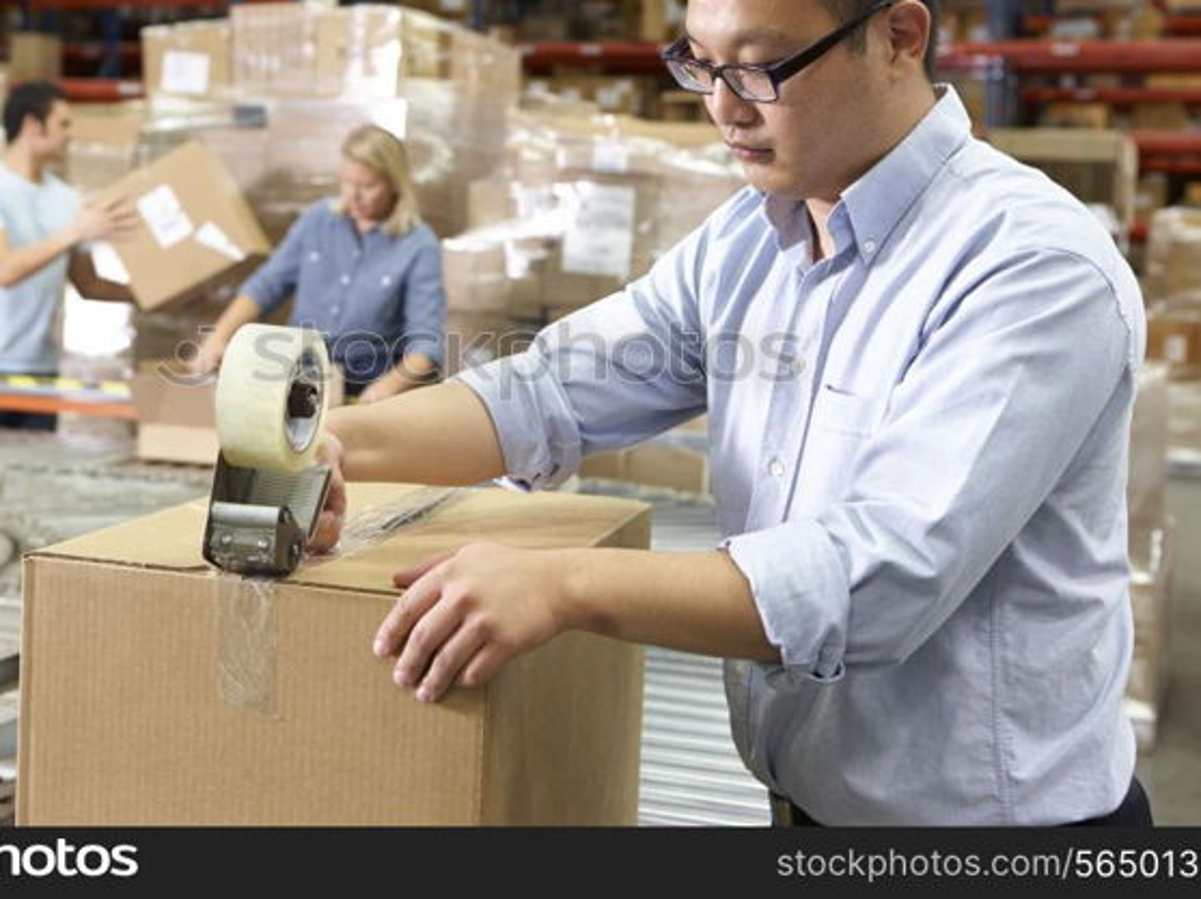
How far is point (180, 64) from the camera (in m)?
5.08
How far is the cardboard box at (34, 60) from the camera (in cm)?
823.4
